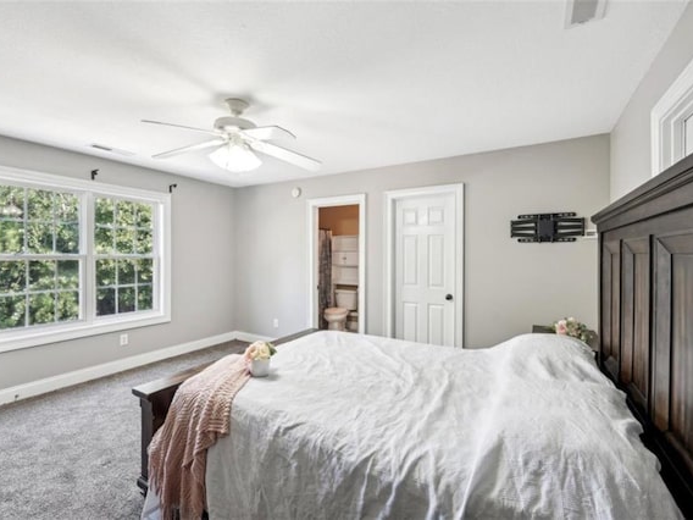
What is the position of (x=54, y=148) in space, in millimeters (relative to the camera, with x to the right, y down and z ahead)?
(-2973, -1136, 3450)

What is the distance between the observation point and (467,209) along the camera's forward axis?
3.79m

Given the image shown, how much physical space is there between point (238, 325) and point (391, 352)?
376 cm

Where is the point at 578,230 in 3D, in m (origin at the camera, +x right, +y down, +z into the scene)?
(2.15, -0.28, 3.29)

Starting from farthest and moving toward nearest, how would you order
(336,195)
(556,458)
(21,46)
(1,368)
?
1. (336,195)
2. (1,368)
3. (21,46)
4. (556,458)

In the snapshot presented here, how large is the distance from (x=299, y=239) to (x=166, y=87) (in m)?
2.90

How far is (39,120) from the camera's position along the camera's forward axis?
2.74 metres

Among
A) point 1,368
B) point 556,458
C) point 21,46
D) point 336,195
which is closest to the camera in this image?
point 556,458

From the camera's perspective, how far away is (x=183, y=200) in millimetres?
4749

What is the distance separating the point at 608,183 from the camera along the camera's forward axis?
320cm

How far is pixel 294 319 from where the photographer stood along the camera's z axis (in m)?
5.03

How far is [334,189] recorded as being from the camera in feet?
15.2

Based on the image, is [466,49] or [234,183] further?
[234,183]

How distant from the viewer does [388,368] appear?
2.13m

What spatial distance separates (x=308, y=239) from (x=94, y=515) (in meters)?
3.55

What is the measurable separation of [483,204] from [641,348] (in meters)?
2.71

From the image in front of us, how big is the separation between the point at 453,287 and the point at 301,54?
112 inches

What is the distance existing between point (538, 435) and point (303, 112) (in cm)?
247

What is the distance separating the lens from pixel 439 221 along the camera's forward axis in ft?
13.2

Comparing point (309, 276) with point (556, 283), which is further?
point (309, 276)

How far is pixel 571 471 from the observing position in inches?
40.9

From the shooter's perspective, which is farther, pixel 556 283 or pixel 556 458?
pixel 556 283

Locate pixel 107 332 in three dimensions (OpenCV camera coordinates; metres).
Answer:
(-2.73, 0.83, 3.90)
